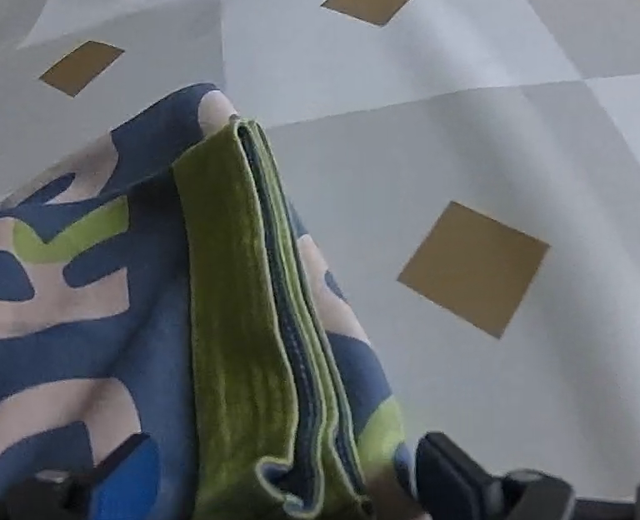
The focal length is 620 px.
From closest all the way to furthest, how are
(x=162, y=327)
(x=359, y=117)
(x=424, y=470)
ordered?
(x=424, y=470) < (x=162, y=327) < (x=359, y=117)

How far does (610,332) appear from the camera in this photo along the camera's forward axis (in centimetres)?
19.3

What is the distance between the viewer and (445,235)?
0.743ft

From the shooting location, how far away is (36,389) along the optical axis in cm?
18.3

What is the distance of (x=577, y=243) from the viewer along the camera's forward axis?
0.708ft

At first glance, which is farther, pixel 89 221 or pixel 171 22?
pixel 171 22

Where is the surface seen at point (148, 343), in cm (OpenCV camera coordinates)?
(-5.4, 2.6, 18.9)

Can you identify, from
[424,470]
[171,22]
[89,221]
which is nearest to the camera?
[424,470]

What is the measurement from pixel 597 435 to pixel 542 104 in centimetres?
15.4

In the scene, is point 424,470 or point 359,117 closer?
point 424,470

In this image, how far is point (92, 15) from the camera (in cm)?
44.3

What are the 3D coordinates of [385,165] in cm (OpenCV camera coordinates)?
(2.7, -3.9, 25.2)

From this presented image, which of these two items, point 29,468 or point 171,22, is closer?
point 29,468

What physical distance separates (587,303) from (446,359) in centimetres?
5.5

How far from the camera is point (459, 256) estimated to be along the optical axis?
220mm

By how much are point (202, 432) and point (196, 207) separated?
8.2cm

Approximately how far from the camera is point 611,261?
21.0cm

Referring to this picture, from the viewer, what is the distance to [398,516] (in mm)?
152

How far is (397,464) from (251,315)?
6.1 centimetres

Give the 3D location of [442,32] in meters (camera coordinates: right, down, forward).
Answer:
(0.064, -0.118, 0.303)

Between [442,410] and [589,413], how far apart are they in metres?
0.047

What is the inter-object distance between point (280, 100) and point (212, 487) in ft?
0.611

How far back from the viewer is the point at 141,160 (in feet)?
0.790
